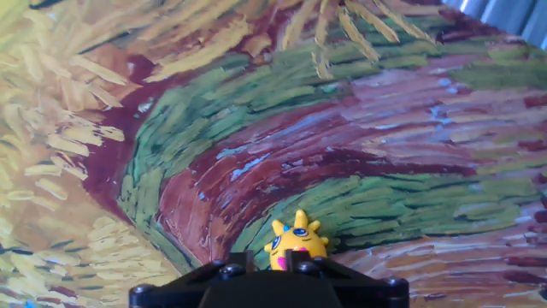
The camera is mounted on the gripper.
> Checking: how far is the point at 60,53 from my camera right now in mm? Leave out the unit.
357
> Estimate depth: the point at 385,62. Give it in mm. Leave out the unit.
345
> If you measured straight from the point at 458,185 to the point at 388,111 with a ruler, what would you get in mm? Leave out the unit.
90
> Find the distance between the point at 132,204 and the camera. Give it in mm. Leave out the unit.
359
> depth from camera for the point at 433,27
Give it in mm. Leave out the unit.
342
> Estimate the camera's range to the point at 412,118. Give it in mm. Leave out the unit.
346
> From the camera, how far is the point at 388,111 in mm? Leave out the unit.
346
